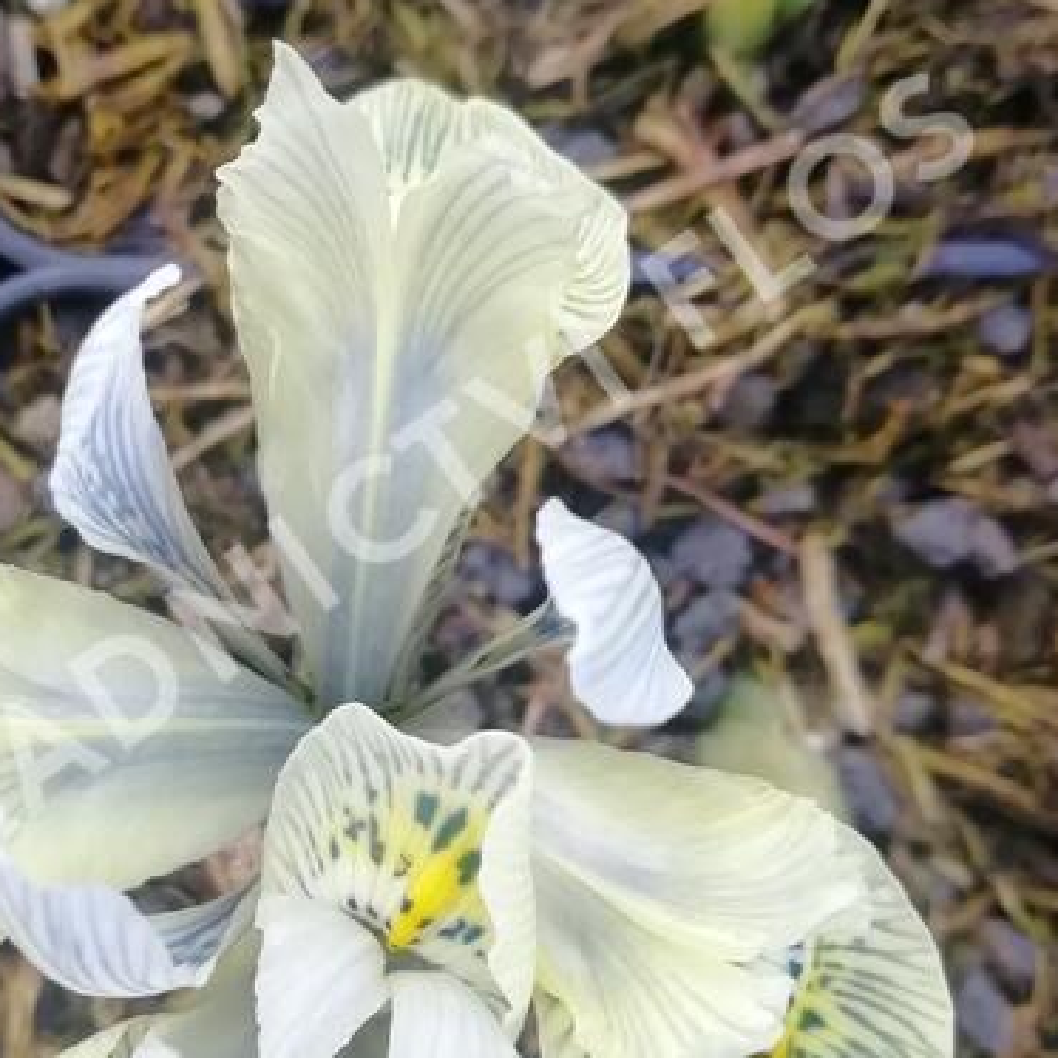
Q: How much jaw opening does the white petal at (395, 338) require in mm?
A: 22 millimeters
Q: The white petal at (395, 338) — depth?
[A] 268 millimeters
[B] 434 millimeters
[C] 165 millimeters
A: C
